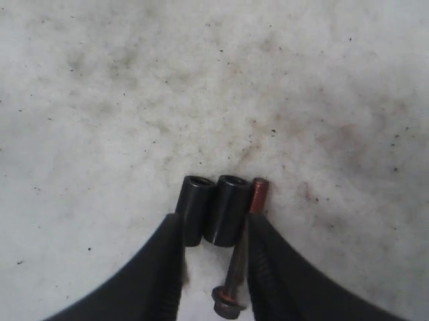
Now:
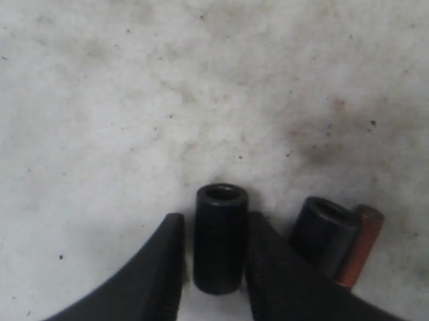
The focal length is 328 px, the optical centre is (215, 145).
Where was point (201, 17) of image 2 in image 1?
[166, 82]
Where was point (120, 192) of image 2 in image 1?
[126, 196]
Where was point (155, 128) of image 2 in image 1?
[145, 151]
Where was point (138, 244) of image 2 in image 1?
[141, 232]
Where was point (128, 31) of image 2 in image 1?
[124, 94]
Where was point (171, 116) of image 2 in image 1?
[154, 142]
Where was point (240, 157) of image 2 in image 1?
[200, 163]
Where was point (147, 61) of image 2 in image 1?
[137, 110]
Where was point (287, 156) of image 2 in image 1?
[228, 158]
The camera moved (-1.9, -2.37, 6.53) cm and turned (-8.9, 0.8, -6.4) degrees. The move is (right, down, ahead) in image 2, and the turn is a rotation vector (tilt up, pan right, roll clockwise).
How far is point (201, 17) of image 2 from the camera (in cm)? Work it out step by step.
Same point in image 1: (166, 82)
Lens distortion: small
With the camera's turn undone = (166, 82) rotated by (8.9, -0.8, 6.4) degrees = (170, 21)
Parallax in x = 170 - 201 = -31 px
Pixels from centre = 170 - 215 = -45 px
Depth = (focal length · move right - pixels from centre · move ahead) / parallax = (328 · (-1.9) - (-45) · 6.53) / (-31) = (-623.2 - (-293.85)) / (-31) = -329.35 / (-31) = 10.6 cm
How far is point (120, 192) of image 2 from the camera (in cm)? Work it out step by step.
Same point in image 1: (126, 196)
Lens distortion: small
With the camera's turn undone = (126, 196) rotated by (8.9, -0.8, 6.4) degrees = (120, 134)
Parallax in y = 134 - 192 = -58 px
Pixels from centre = 134 - 145 = -11 px
Depth = (focal length · move down - pixels from centre · move ahead) / parallax = (328 · (-2.37) - (-11) · 6.53) / (-58) = (-777.36 - (-71.83)) / (-58) = -705.53 / (-58) = 12.2 cm
